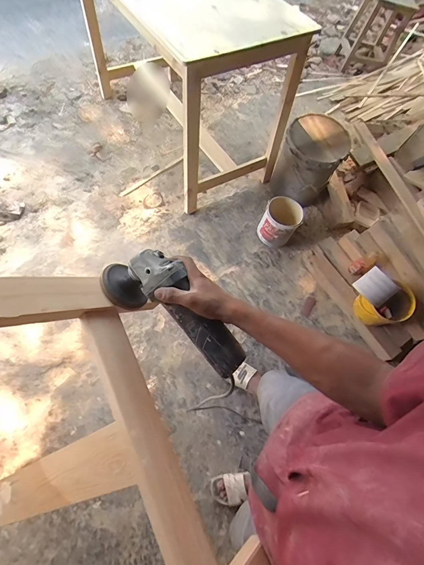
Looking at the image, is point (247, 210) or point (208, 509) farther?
point (247, 210)

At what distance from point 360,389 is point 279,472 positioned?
18.9 centimetres

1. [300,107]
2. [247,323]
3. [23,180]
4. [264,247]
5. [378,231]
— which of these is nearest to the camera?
[247,323]

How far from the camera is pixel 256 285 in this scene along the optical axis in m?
1.566

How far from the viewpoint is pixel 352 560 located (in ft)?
0.824

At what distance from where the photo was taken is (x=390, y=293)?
1250mm

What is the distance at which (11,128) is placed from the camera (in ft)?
6.396

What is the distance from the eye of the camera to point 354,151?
6.157 ft

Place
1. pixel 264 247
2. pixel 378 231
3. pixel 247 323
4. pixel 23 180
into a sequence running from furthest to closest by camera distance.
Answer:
pixel 23 180, pixel 264 247, pixel 378 231, pixel 247 323

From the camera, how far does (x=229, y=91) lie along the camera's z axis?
7.455ft

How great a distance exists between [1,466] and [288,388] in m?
1.170

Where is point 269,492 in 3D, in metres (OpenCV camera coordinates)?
(0.082, 0.298, 0.447)

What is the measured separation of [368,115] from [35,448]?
2.815 m

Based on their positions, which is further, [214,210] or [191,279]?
[214,210]

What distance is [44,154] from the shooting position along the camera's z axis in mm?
1868

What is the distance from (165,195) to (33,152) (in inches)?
33.63

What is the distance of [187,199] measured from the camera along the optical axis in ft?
5.241

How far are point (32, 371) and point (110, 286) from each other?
1.040 meters

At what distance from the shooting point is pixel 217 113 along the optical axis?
208.9 cm

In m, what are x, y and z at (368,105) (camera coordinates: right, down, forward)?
(1.150, -1.303, 2.324)

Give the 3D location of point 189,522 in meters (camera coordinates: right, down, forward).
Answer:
(-0.032, 0.342, 0.449)

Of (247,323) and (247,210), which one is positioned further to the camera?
(247,210)

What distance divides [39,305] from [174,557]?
0.389 meters
